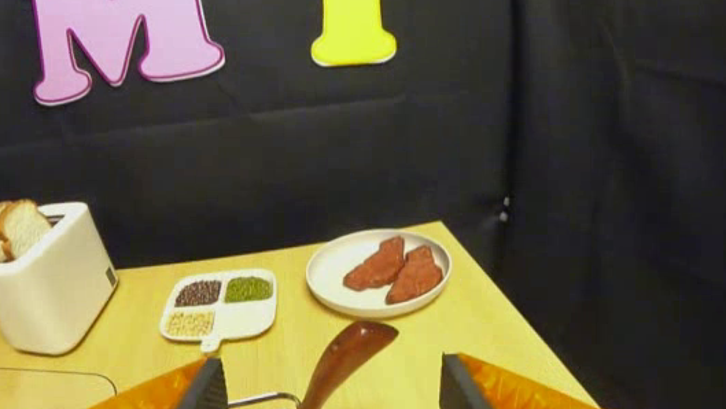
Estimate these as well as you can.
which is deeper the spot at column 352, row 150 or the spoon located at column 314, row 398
The spot at column 352, row 150
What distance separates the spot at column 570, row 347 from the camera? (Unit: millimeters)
Approx. 910 millimeters
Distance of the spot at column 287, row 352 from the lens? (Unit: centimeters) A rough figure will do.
Approx. 49 centimeters
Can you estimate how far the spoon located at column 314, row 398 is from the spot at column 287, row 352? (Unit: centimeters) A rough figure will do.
Approx. 23 centimeters
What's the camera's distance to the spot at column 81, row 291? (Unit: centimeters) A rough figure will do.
Approx. 53 centimeters
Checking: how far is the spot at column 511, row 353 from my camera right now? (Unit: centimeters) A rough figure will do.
Approx. 45 centimeters
